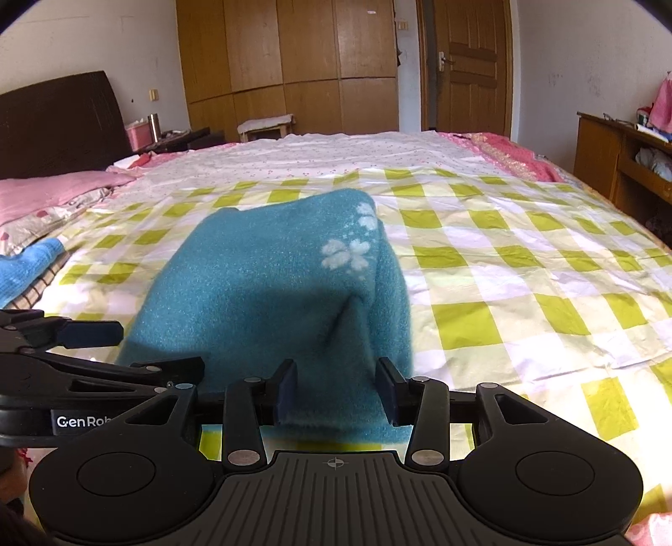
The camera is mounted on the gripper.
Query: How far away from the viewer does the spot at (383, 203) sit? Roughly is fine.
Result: 0.48 metres.
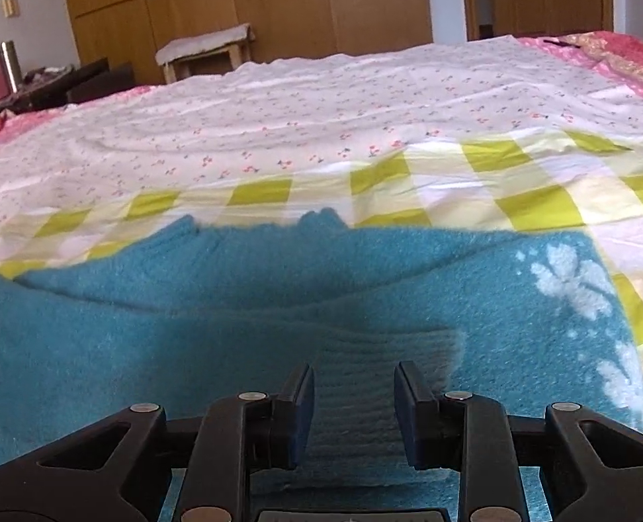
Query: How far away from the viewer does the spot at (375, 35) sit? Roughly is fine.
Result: 2.01 metres.
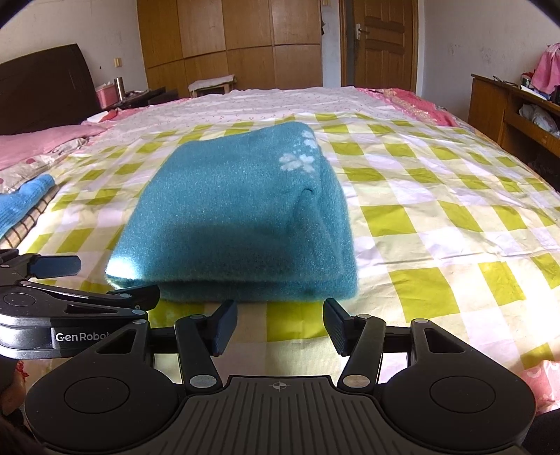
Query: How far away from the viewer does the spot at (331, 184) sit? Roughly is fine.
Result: 0.26 metres.
